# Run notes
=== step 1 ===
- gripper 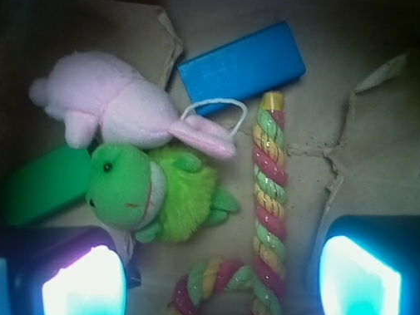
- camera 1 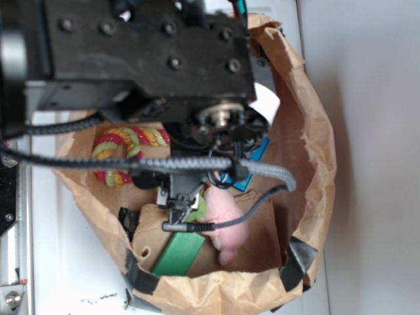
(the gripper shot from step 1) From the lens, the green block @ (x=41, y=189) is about 158 mm away.
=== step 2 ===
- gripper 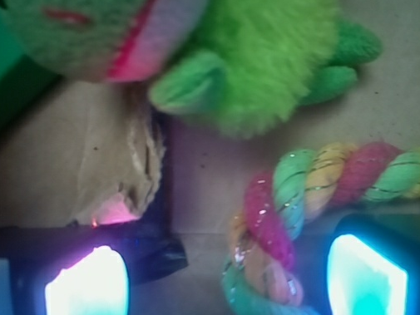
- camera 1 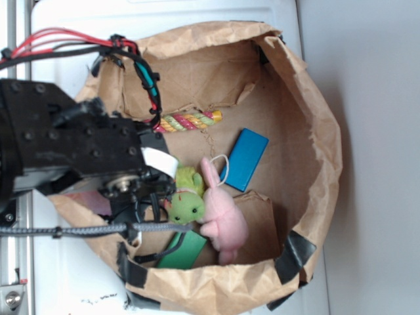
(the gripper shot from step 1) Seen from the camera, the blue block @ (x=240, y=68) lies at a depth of 153 mm.
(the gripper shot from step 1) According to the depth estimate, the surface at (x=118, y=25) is 161 mm from the camera.
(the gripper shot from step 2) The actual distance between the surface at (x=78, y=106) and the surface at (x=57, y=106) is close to 9 mm.
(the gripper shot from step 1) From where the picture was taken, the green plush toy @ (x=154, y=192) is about 126 mm away.
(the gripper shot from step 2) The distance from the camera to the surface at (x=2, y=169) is 107 mm.
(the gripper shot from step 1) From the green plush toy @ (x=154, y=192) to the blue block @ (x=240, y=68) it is 83 mm.
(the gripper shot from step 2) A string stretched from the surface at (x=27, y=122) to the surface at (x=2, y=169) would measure 23 mm.
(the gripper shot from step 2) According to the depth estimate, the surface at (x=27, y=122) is 104 mm from the camera.
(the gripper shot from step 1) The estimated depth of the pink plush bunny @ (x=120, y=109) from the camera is 127 mm.
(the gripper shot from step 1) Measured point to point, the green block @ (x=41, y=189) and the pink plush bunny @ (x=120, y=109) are 78 mm apart.
